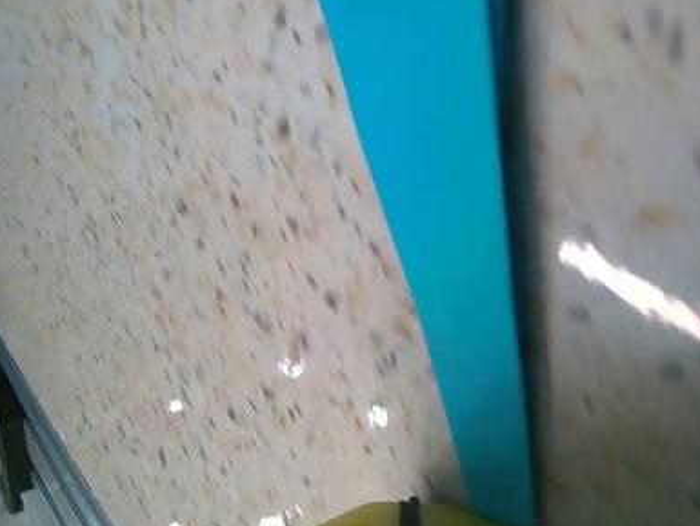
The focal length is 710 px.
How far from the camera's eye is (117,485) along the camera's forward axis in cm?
21.5

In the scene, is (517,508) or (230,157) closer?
(517,508)

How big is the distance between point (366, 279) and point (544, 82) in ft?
0.12

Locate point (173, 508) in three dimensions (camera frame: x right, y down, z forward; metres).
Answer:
(-0.043, 0.061, 0.178)

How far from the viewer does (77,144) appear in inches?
6.80

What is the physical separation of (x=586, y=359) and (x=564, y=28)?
0.100ft

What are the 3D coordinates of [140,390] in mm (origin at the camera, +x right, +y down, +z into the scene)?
(-51, 31, 177)

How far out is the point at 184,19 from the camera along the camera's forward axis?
4.56 inches

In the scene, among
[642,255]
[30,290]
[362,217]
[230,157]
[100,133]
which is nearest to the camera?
[642,255]

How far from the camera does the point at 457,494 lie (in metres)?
0.09

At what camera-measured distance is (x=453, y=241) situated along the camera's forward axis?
0.07 meters

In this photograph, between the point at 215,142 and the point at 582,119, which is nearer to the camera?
the point at 582,119

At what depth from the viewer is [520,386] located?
0.07 meters

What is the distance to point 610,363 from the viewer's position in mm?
65

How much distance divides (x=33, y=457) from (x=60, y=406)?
8.7 centimetres

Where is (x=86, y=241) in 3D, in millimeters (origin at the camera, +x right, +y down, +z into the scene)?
(-66, -5, 184)

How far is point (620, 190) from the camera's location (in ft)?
0.20

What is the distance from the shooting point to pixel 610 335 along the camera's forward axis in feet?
0.21

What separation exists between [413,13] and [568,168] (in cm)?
2.3

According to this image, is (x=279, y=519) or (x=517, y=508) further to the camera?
(x=279, y=519)

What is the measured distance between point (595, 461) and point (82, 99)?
0.449ft

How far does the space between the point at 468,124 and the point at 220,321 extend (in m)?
0.07

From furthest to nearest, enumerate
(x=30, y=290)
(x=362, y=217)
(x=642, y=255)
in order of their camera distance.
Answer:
(x=30, y=290) > (x=362, y=217) > (x=642, y=255)
